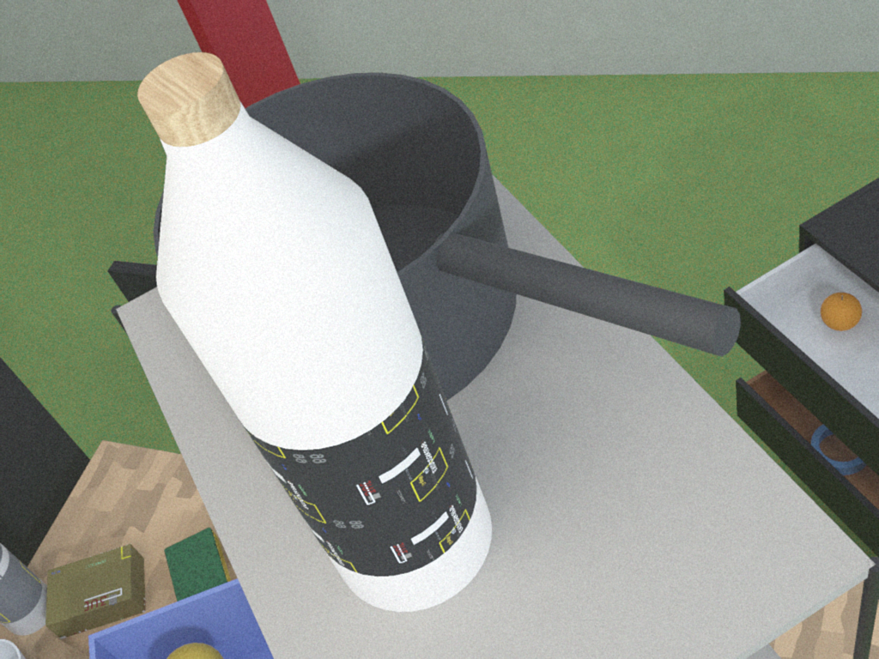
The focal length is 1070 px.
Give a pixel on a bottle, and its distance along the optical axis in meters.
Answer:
(312, 342), 0.394 meters

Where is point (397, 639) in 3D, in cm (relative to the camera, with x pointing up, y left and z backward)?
(-15.9, 2.1, -54.7)

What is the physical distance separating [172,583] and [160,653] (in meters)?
0.142

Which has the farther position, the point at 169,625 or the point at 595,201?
the point at 595,201

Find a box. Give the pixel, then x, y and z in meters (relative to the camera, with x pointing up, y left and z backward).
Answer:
(95,591), at (-0.357, 0.469, -1.452)

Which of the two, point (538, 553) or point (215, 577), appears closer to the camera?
point (538, 553)

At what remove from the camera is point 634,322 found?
1.564 ft

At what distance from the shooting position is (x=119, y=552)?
1485mm

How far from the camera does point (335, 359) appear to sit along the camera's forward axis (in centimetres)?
40.5

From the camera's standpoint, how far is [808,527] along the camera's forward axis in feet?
1.752

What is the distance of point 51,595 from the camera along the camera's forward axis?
57.70 inches

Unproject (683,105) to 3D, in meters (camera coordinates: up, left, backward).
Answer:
(0.639, -0.698, -3.046)

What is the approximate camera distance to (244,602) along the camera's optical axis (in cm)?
129.2

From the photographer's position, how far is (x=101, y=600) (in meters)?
1.441

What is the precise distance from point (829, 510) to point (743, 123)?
1219mm

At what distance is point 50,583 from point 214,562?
0.236 metres

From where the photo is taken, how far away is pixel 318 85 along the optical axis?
680 mm

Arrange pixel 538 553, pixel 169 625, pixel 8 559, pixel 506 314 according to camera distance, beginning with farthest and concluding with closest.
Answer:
pixel 8 559 → pixel 169 625 → pixel 506 314 → pixel 538 553

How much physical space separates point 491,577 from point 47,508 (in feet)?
4.410
